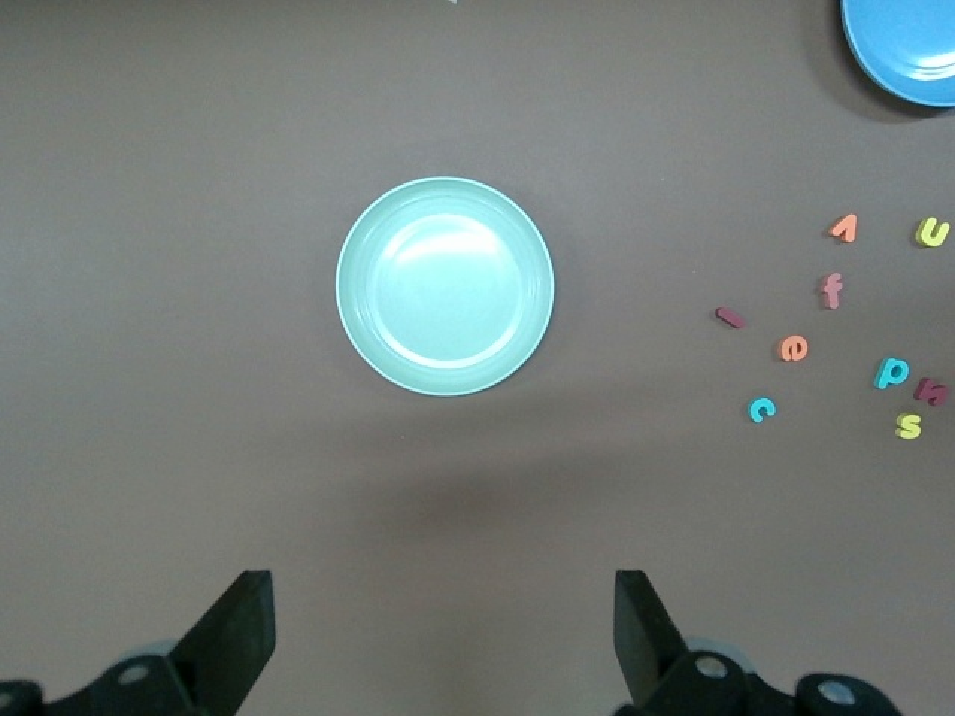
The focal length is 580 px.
- Exceeds 9 centimetres in width: the plate at <445, 272>? (yes/no)
- Yes.
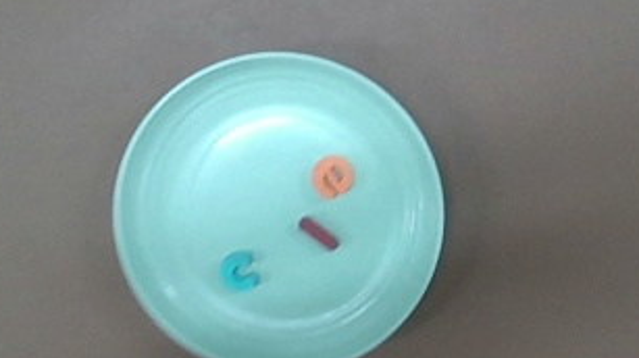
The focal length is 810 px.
- Exceeds 38 centimetres in width: the green plate at <221, 188>? (yes/no)
- No.
